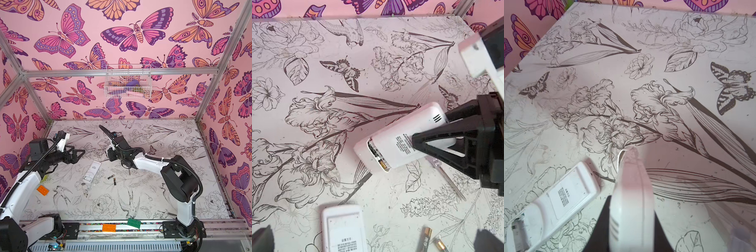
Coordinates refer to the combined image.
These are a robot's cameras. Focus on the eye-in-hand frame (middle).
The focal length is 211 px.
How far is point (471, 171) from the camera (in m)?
0.233
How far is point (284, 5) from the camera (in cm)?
46.8
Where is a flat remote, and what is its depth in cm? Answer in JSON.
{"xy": [345, 250], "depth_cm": 26.1}
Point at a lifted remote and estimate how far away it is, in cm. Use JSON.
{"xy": [390, 146], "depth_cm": 27.5}
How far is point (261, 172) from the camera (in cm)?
28.8
